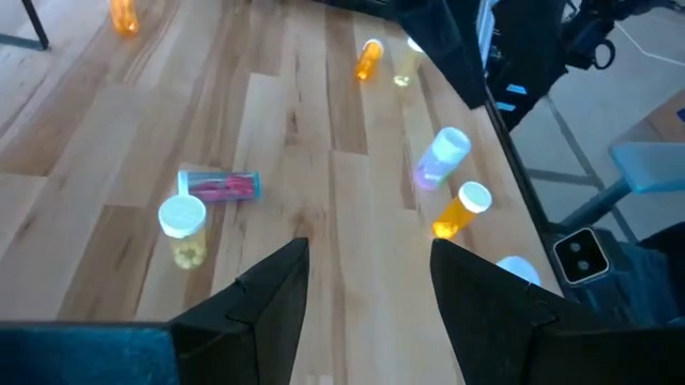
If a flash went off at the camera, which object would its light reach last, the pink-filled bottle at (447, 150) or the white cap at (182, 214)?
the pink-filled bottle
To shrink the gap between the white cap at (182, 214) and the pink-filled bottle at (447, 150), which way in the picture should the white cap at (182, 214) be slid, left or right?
right
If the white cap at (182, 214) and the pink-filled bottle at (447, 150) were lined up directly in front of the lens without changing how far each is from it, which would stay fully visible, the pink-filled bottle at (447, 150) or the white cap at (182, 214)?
the white cap
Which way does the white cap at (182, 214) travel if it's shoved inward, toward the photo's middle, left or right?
right
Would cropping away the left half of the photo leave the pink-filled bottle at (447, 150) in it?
yes
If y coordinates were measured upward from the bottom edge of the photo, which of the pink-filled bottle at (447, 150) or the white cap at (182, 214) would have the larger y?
the pink-filled bottle
